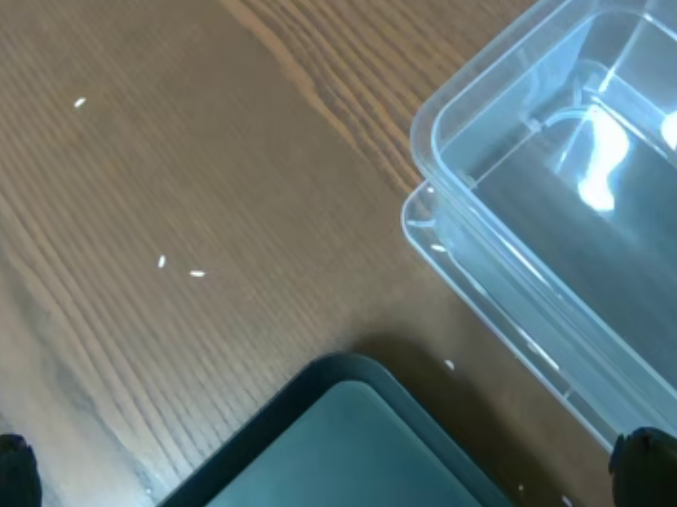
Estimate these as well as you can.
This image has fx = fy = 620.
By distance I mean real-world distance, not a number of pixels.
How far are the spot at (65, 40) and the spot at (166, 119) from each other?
approximately 9.0 centimetres

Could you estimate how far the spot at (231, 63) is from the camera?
approximately 36.1 centimetres

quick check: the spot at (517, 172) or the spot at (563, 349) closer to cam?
the spot at (563, 349)

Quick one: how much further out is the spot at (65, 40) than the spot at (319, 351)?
approximately 6.3 centimetres

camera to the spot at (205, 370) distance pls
approximately 31.5 centimetres

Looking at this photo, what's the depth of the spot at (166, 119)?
approximately 35.5 centimetres

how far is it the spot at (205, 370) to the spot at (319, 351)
approximately 5.9 centimetres

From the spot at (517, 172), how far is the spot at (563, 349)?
approximately 9.8 centimetres

